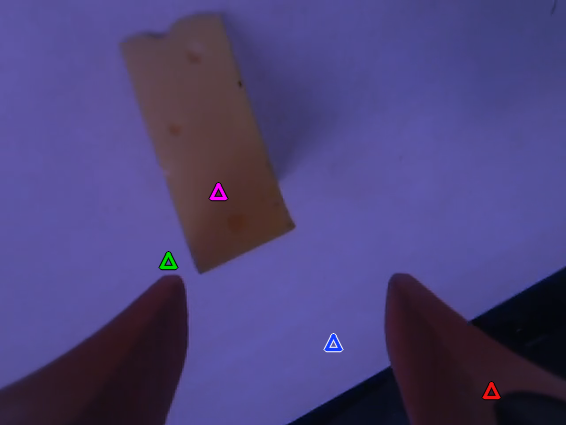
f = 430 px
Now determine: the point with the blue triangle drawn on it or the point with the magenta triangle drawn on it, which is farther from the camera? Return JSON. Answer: {"value": "point with the blue triangle drawn on it"}
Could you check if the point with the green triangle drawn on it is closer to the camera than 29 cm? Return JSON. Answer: {"value": true}
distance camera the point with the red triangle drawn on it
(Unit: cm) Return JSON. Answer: {"value_cm": 6.7}
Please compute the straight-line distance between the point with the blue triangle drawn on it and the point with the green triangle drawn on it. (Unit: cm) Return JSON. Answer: {"value_cm": 10.8}
